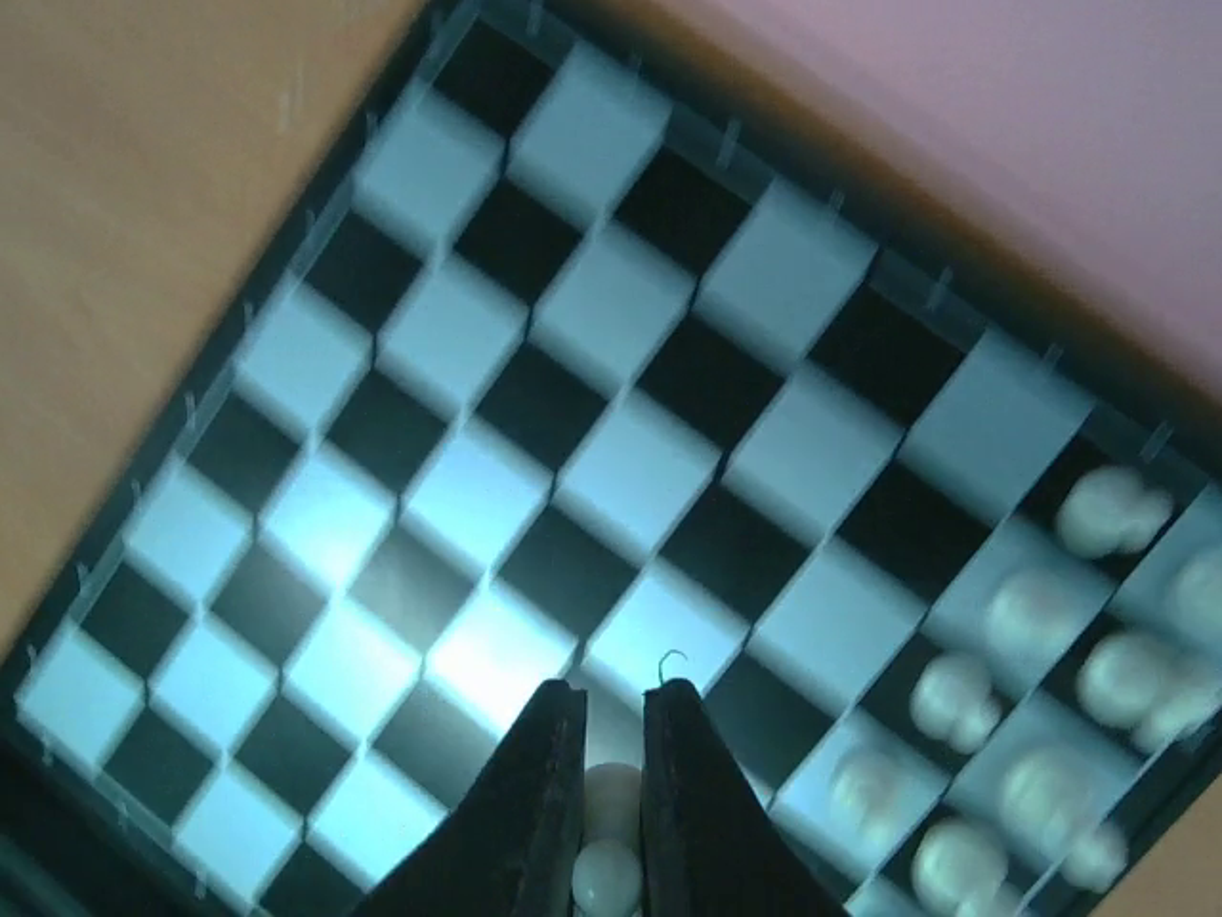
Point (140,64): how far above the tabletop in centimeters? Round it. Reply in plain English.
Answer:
Point (140,64) is 0 centimetres above the tabletop.
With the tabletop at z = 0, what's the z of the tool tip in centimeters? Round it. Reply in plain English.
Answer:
The fingertips are 12 centimetres off the tabletop.
